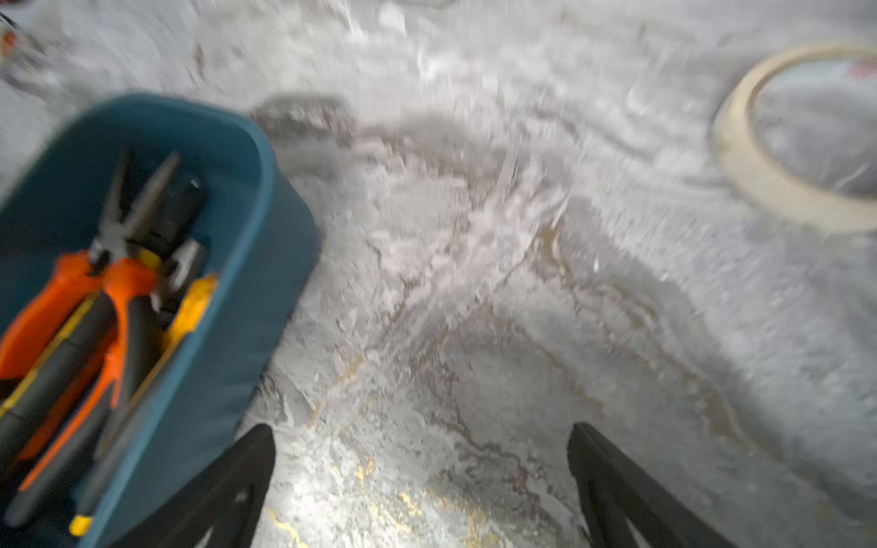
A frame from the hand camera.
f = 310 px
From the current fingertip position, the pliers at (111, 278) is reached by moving 18 cm left, 0 cm up and 9 cm forward.
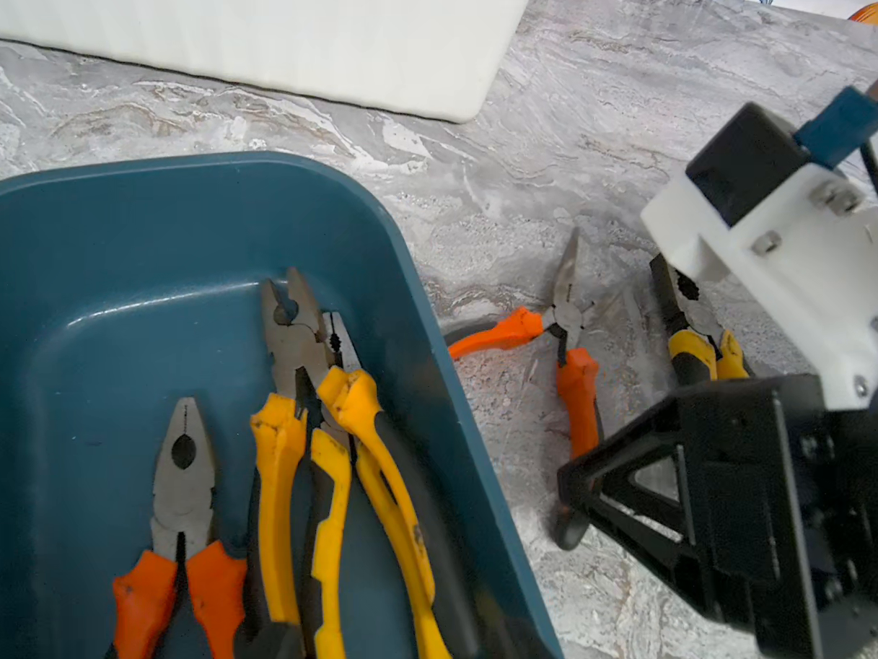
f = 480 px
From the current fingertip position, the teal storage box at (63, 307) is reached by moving 14 cm left, 2 cm up and 13 cm forward.
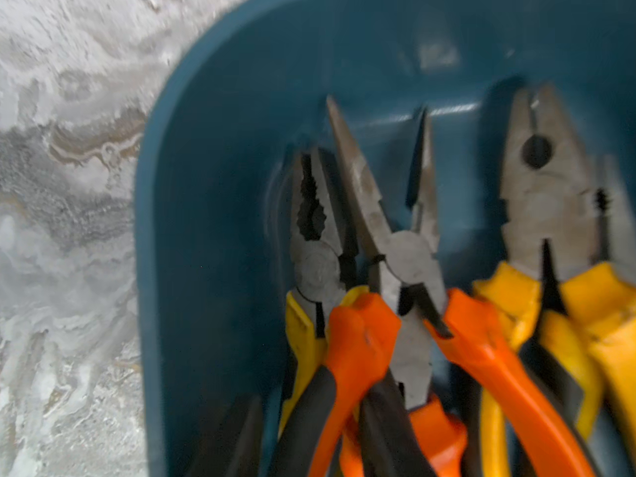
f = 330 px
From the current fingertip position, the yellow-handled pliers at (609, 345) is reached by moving 9 cm right, 2 cm up and 1 cm forward.
